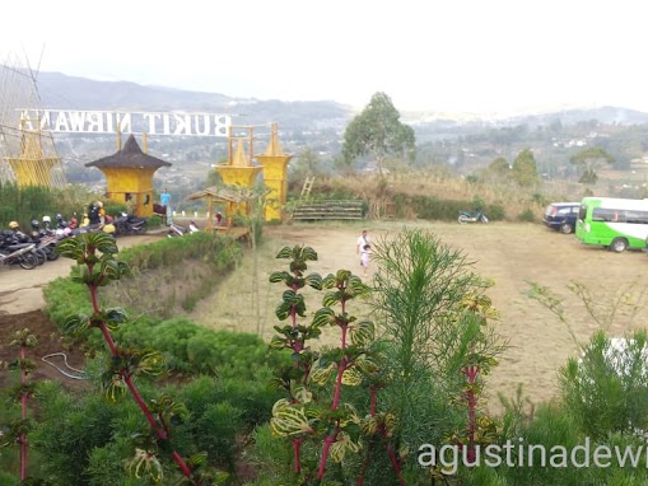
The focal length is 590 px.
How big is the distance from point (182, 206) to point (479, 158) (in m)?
54.5

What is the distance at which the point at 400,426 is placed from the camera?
161cm

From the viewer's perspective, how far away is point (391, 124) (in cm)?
3612

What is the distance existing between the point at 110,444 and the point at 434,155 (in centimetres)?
6675

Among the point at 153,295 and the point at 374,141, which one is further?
the point at 374,141

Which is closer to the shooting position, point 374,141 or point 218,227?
point 218,227

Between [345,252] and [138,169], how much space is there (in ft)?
23.0

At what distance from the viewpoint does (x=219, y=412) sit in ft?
9.67

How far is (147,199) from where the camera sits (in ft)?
63.8

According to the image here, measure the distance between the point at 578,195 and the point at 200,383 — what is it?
119 ft

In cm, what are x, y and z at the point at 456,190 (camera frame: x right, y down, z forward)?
(592, -236, 2590)

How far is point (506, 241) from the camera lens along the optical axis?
19375mm

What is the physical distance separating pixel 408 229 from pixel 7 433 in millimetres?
1609

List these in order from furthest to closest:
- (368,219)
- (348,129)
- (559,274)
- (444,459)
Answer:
(348,129), (368,219), (559,274), (444,459)

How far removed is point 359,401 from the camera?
178 centimetres

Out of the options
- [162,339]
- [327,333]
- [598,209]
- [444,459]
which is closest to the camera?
[444,459]

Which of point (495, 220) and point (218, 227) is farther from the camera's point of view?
point (495, 220)

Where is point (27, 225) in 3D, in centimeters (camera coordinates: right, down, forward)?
(-700, -41, 1435)

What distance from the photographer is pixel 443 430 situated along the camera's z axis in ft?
5.42

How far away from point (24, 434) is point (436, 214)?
23.6m

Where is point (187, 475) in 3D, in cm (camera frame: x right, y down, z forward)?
(-32, 54, 139)

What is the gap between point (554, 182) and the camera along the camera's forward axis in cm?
4625

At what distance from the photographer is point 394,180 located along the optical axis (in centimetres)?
2623
